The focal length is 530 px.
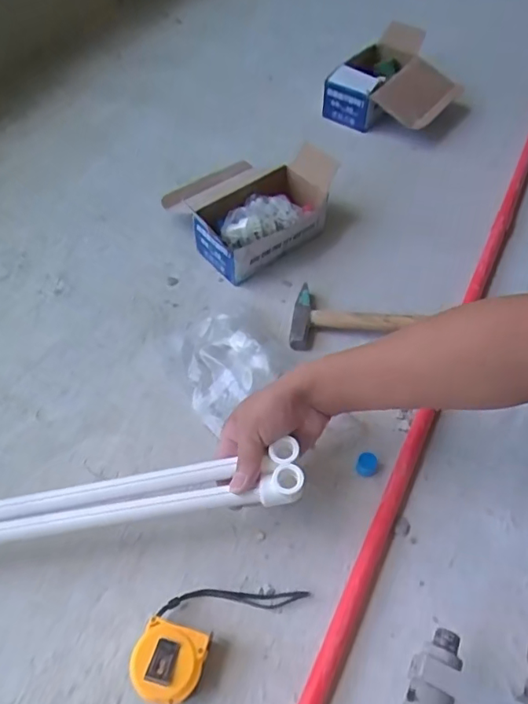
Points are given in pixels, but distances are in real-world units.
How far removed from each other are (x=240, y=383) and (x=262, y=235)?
23.4 cm

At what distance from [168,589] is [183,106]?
944 millimetres

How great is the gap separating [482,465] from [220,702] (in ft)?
1.201

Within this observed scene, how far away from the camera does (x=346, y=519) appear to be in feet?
1.848

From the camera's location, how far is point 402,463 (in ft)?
1.901

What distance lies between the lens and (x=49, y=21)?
142.9 centimetres

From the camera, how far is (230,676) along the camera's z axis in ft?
1.590

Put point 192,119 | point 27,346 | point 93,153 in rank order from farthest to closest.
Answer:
point 192,119 → point 93,153 → point 27,346

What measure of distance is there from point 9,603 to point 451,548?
1.490ft

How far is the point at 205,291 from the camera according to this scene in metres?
0.774

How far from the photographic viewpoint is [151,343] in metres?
0.702

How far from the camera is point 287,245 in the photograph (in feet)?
2.582

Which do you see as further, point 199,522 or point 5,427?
point 5,427

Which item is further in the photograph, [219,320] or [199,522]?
[219,320]

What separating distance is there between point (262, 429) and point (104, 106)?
885 millimetres

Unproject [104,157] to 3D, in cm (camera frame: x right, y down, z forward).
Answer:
(-29.6, -36.0, 97.4)

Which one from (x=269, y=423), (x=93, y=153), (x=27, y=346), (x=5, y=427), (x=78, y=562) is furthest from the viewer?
(x=93, y=153)

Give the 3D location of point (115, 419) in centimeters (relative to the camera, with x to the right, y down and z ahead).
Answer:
(-18.2, 8.4, 64.7)

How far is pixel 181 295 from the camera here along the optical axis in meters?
0.762

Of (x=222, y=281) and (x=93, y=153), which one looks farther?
(x=93, y=153)

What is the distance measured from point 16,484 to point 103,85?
0.882 metres

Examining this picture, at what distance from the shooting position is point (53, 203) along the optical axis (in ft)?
2.937

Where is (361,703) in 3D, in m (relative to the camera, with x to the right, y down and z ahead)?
(0.087, 0.314, 0.469)
